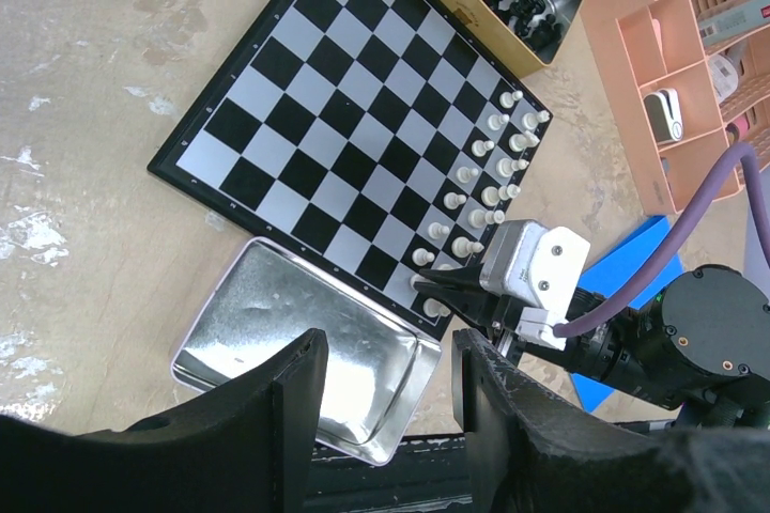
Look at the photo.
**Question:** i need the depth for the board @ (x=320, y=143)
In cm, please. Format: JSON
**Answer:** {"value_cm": 38.0}

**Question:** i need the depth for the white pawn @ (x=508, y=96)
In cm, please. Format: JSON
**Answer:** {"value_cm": 46.7}

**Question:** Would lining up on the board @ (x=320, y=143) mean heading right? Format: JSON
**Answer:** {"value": false}

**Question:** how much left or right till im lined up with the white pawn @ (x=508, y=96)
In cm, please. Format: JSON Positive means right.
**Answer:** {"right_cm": 9.9}

